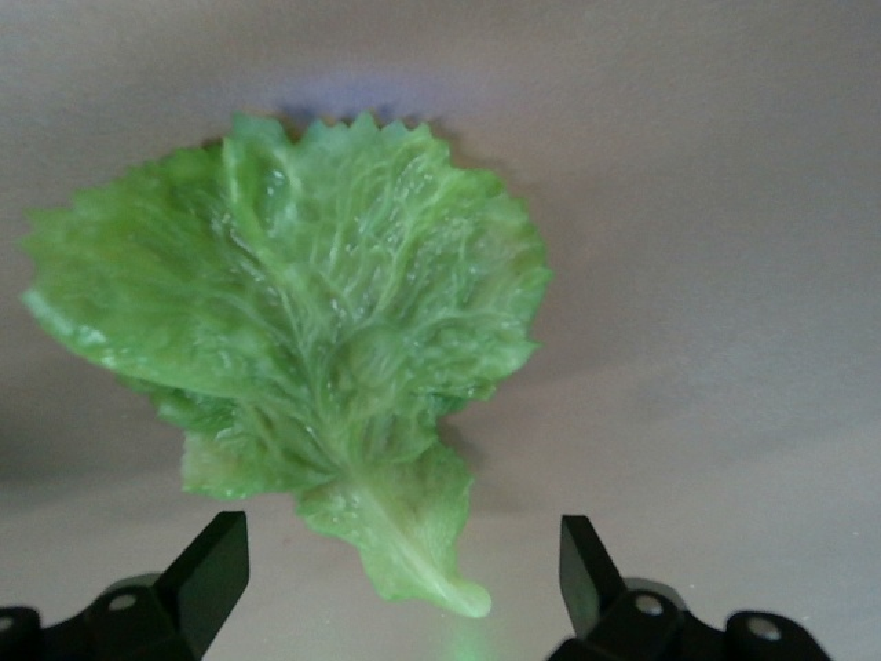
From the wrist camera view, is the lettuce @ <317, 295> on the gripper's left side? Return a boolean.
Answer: true
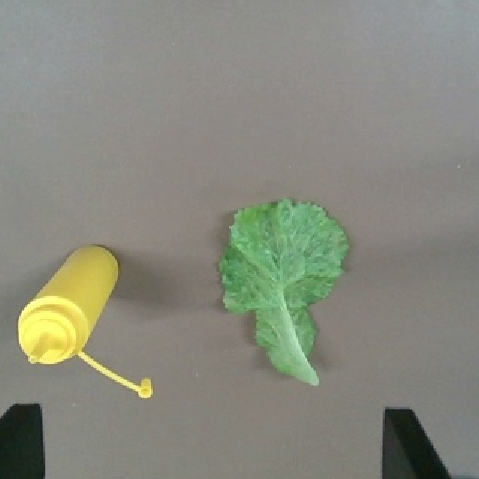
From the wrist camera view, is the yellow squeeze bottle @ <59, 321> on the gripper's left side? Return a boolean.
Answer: true
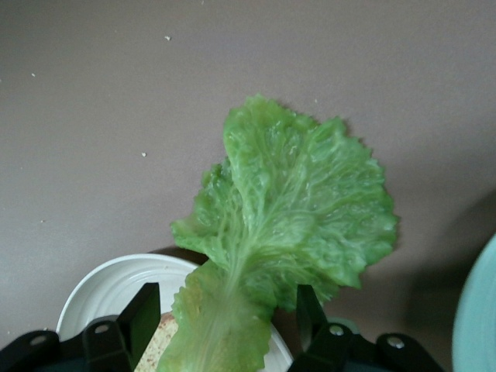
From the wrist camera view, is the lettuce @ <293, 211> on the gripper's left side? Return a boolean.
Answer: false
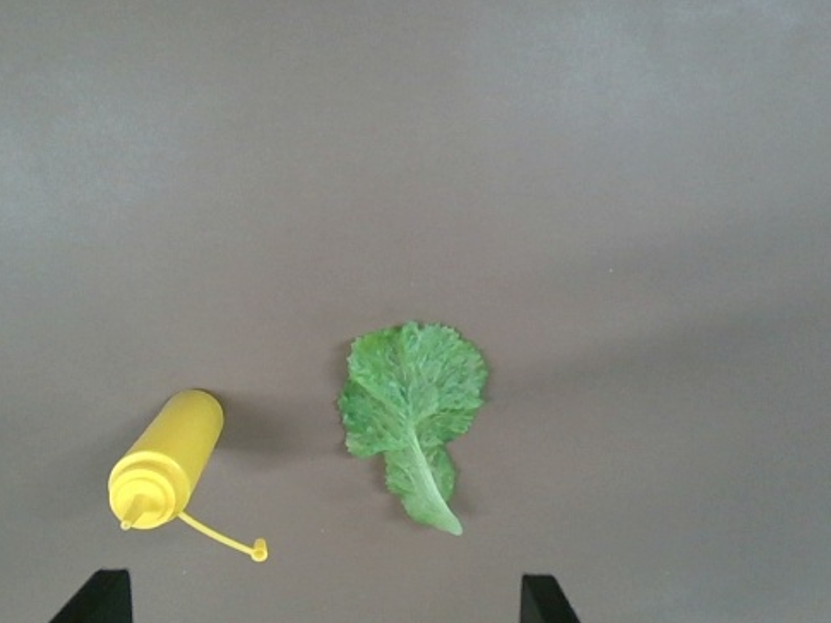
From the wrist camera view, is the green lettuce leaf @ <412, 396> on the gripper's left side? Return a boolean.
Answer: false
